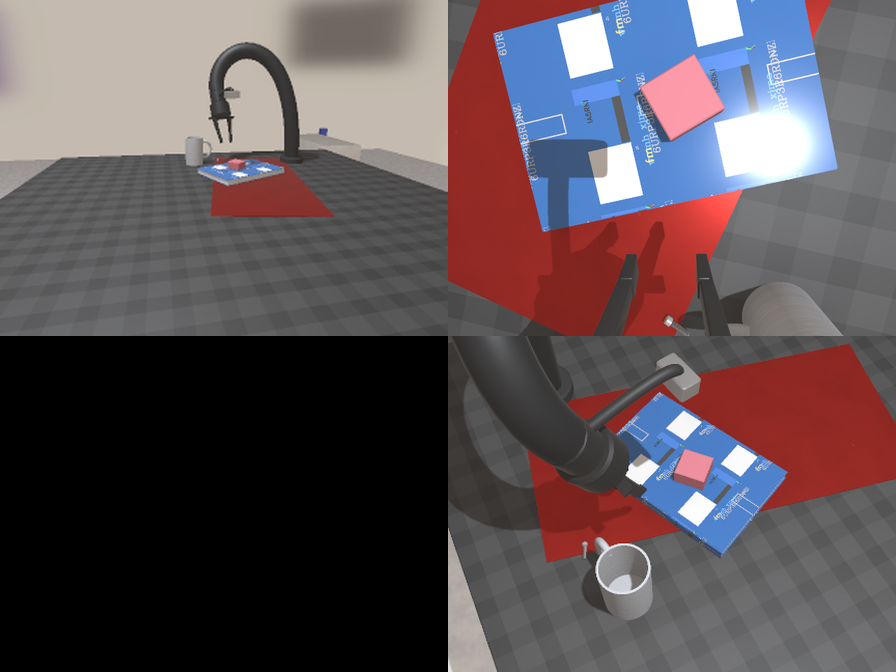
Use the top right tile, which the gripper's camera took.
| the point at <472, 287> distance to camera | 261 millimeters |
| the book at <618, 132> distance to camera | 227 millimeters |
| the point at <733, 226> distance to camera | 246 millimeters |
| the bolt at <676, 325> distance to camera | 247 millimeters |
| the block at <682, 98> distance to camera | 198 millimeters |
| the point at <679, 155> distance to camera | 226 millimeters |
